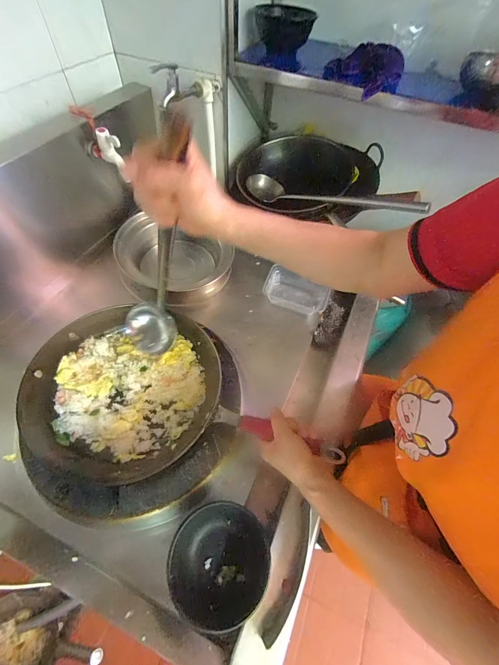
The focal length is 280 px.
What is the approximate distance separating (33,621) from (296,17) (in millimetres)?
1877

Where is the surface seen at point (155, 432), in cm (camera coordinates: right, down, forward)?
(-17.3, 18.5, 52.4)

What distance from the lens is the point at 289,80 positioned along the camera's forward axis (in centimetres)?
63.1

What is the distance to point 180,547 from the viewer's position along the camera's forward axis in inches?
18.39

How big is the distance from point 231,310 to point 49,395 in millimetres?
437

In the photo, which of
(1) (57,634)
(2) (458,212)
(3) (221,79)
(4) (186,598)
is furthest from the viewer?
(1) (57,634)

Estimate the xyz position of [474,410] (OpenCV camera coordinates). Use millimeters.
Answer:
(177, 61, 224)

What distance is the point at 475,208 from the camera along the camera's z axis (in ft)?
0.94

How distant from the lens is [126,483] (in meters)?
0.45

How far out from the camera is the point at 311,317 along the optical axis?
29.68 inches

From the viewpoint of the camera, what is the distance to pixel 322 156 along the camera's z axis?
861 millimetres

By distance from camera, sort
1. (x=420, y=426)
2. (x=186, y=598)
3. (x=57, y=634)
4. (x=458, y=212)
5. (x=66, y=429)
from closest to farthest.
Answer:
(x=420, y=426) → (x=458, y=212) → (x=186, y=598) → (x=66, y=429) → (x=57, y=634)

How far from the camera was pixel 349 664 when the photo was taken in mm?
921

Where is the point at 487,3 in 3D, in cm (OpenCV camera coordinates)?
(46.5, -64.3, 55.6)

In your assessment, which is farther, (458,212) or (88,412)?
(88,412)

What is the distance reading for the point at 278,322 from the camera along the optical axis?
0.76m

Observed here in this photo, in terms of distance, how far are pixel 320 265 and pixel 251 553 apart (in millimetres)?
480

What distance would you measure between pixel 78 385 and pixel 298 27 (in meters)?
0.94

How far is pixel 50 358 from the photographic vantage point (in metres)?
0.52

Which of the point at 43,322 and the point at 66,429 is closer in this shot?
the point at 66,429

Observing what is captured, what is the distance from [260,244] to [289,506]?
461mm

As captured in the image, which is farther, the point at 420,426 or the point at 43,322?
the point at 43,322

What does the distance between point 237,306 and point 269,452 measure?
1.429ft
